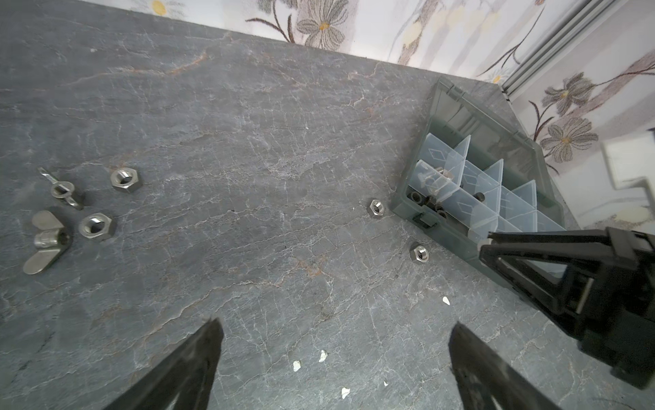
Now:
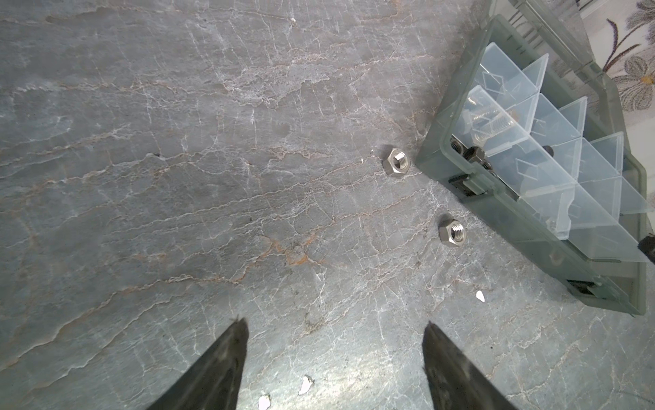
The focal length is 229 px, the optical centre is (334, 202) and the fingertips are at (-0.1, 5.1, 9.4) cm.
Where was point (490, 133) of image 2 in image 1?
[437, 187]
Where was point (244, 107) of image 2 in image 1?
[280, 180]
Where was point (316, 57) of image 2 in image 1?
[321, 148]
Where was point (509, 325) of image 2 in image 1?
[472, 323]
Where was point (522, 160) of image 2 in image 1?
[462, 203]
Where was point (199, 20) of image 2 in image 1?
[254, 135]
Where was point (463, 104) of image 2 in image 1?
[413, 171]
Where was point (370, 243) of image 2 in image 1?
[361, 261]
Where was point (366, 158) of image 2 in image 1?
[356, 206]
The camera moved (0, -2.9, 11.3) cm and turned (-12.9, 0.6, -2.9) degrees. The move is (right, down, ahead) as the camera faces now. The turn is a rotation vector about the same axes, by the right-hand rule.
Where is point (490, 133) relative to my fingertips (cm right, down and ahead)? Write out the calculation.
In image 1: (437, 187)
Lens distortion: small
With the camera's turn undone = (437, 187) rotated by (12.9, -0.6, 2.9) degrees = (440, 139)
Disparity in x = 440 − 490 = -50 px
Pixels from centre = 440 − 334 = 106 px
Depth = (focal length × move right − pixels from centre × move ahead) ÷ disparity = (229 × 0 − 106 × 11.3) ÷ (-50) = (0 − 1197.8) ÷ (-50) = -1197.8 ÷ (-50) = 24.0 cm
Right of the camera ≈ 16.3 cm
Down from the camera ≈ -6.8 cm
From the fingertips = (right, down, depth) − fingertips = (16.3, -6.8, 24.0) − (-0.1, 5.1, 9.4) = (16.4, -11.9, 14.6) cm
Would closing now pinch that exact spot? no
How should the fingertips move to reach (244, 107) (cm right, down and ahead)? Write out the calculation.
In image 1: (280, 180)
Lens distortion: small
With the camera's turn undone = (280, 180) rotated by (12.9, -0.6, 2.9) degrees = (277, 123)
Disparity in x = 277 − 244 = 33 px
Pixels from centre = 277 − 334 = -57 px
Depth = (focal length × move right − pixels from centre × move ahead) ÷ disparity = (229 × 0 − (-57) × 11.3) ÷ 33 = (0 − (-644.1)) ÷ 33 = 644.1 ÷ 33 = 19.5 cm
Right of the camera ≈ -7.7 cm
Down from the camera ≈ -7.6 cm
From the fingertips = (right, down, depth) − fingertips = (-7.7, -7.6, 19.5) − (-0.1, 5.1, 9.4) = (-7.6, -12.7, 10.1) cm
Would closing now pinch that exact spot? no
